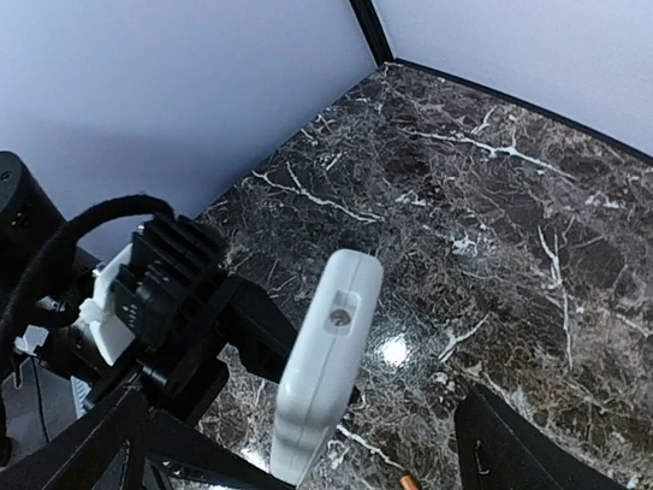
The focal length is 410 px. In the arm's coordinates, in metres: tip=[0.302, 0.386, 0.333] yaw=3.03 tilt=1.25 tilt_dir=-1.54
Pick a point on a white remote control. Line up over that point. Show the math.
White remote control: pixel (322, 366)
Where the gripper would land: (304, 411)
Offset right in the image ≈ 0.007 m
Offset up in the image ≈ 0.009 m
Image right, in the arm's axes = (cos(yaw), sin(yaw)) = (cos(3.03), sin(3.03)) = (-0.994, 0.111)
Image up, in the arm's axes = (-sin(yaw), cos(yaw)) = (-0.111, -0.994)
Move = offset right · image right + offset up · image up = 0.007 · (-0.994, 0.111) + 0.009 · (-0.111, -0.994) = (-0.008, -0.008) m
Target = tip + move = (0.302, 0.386) + (-0.008, -0.008) = (0.294, 0.378) m
Distance to move = √((-0.008)² + (-0.008)²) = 0.011 m
Lined up already (within 0.02 m)? 0.011 < 0.02, so yes
